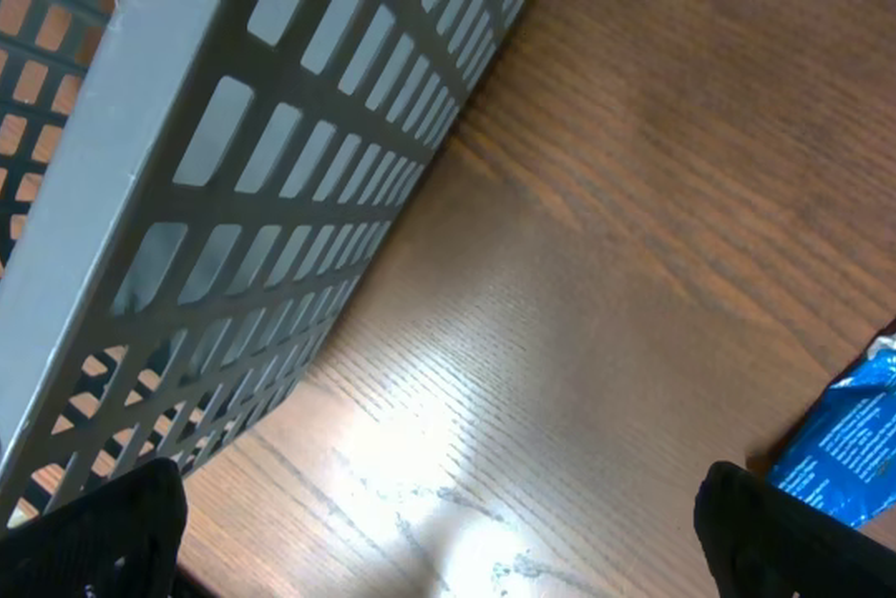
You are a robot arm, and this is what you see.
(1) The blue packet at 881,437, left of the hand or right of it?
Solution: right
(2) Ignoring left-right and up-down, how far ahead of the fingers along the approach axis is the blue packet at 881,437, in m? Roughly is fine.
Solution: 0.14 m
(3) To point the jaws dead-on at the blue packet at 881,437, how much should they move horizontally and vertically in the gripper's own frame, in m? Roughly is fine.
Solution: 0.23 m right, 0.11 m down
